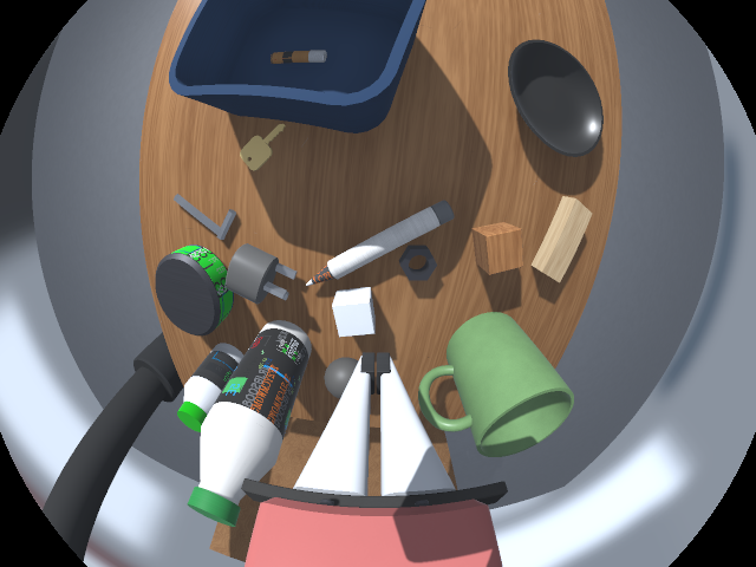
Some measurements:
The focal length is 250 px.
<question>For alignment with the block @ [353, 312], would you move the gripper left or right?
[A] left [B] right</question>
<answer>A</answer>
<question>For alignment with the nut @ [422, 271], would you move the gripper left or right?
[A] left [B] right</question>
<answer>B</answer>
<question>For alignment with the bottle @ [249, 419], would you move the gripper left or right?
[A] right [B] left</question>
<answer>B</answer>
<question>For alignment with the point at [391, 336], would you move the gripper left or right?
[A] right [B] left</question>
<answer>A</answer>
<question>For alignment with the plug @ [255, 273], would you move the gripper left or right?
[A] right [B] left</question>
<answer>B</answer>
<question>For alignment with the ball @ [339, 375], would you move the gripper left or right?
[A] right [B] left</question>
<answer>B</answer>
